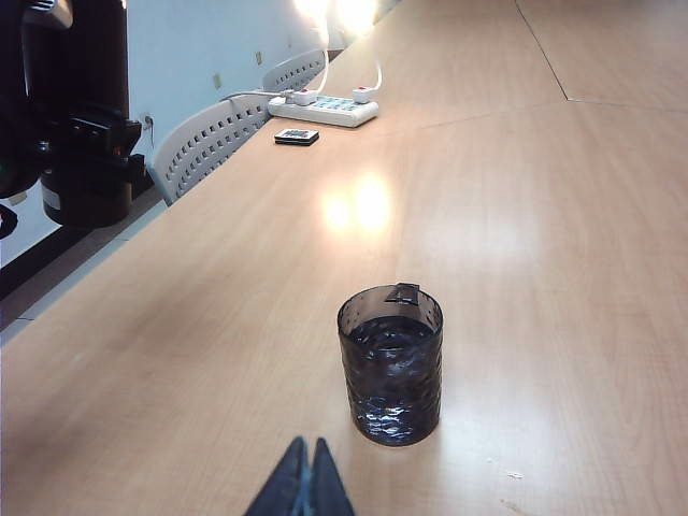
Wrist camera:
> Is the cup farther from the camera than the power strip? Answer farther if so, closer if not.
closer
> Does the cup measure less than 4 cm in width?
no
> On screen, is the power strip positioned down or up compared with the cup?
up
